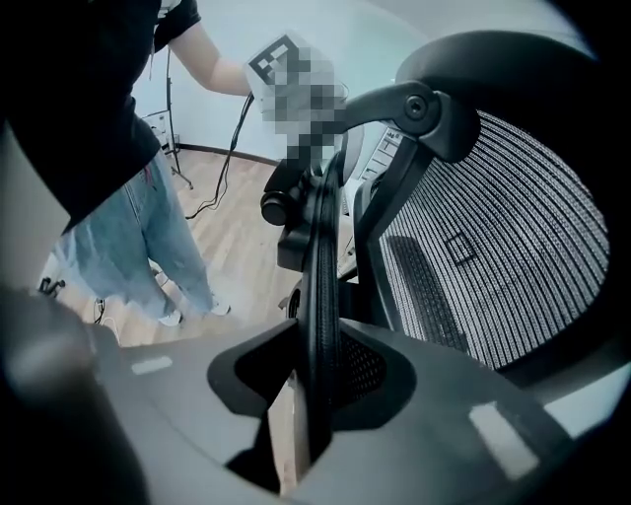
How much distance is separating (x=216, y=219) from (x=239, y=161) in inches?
48.06

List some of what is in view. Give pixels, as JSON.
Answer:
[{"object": "mesh", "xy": [493, 247]}]

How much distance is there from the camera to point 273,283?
106.9 centimetres

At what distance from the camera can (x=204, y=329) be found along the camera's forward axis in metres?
0.721

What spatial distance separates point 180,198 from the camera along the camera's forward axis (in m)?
1.185

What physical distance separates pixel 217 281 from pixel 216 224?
0.543 meters

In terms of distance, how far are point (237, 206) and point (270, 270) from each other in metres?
0.774

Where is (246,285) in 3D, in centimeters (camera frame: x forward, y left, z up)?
(98.8, 49.4, -25.6)

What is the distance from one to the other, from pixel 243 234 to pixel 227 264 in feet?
1.025

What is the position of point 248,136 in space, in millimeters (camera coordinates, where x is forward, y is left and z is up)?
(1716, 961, 1610)

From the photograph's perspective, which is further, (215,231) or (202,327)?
(215,231)

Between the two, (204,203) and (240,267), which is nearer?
(240,267)

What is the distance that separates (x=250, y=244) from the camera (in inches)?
46.52

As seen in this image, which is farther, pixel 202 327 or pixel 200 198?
pixel 200 198

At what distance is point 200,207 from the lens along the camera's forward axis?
47.59 inches

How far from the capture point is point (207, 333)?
715mm

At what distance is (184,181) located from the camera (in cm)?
131.6

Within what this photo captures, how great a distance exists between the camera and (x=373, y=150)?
1.725 m
